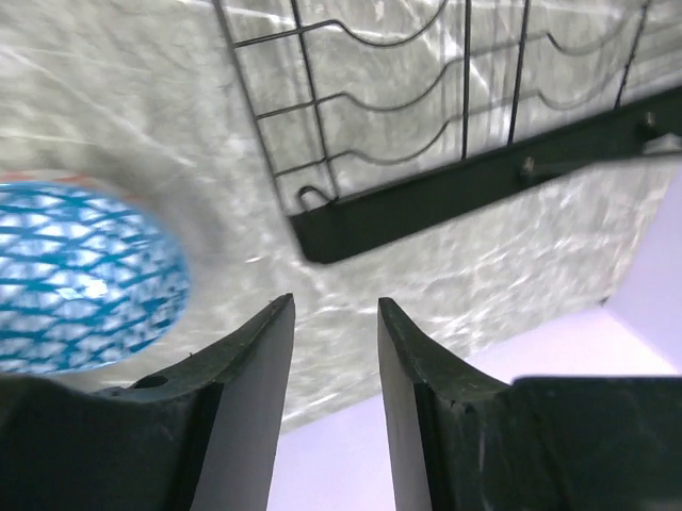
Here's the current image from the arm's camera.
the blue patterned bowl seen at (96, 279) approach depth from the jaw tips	6.3 centimeters
